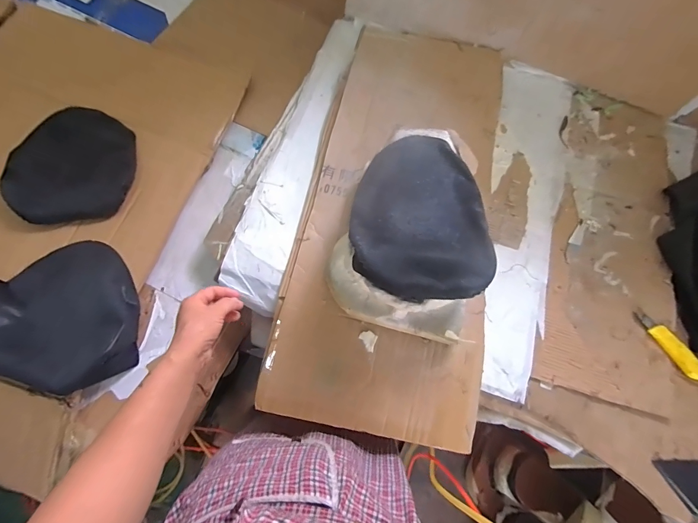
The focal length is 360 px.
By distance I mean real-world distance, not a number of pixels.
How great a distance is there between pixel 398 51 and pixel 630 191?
0.605 meters

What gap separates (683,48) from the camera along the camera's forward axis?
746 mm

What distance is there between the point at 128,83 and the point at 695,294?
50.63 inches

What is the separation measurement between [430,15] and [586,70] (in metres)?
0.395

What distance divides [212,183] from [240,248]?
218 mm

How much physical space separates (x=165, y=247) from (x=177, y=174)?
0.553 feet

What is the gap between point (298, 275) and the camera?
2.169ft

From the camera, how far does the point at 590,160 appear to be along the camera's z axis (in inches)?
32.13

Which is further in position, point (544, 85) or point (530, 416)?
point (544, 85)

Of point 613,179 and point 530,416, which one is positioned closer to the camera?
point 530,416

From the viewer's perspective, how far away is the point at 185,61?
2.916ft

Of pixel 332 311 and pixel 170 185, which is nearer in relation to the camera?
pixel 332 311

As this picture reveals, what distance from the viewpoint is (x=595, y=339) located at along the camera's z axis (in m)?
0.680

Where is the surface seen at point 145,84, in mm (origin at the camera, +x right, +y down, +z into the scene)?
(-477, -415, 850)

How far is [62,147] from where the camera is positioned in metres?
0.759

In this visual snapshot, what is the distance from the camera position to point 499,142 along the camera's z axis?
2.654 ft

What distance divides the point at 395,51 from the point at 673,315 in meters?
0.798

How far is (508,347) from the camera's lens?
0.660m

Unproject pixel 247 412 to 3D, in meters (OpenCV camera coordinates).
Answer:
(-0.339, 0.506, 1.211)

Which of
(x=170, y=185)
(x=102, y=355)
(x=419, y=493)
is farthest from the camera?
(x=419, y=493)

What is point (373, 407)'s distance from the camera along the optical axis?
62.6cm

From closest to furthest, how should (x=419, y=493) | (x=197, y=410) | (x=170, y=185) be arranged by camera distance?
1. (x=197, y=410)
2. (x=170, y=185)
3. (x=419, y=493)

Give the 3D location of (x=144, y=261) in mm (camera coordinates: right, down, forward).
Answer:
(-419, -1, 743)
